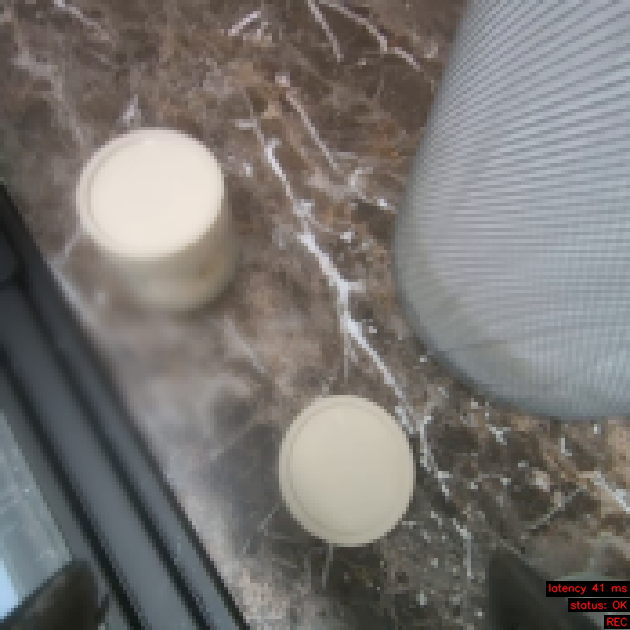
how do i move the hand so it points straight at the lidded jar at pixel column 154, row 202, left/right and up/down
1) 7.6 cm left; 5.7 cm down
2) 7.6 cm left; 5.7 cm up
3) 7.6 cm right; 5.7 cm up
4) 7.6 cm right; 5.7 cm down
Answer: 2
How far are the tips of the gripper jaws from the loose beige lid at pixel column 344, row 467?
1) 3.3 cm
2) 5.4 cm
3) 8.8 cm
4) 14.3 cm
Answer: 4
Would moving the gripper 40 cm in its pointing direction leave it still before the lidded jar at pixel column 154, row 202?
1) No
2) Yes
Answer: 1
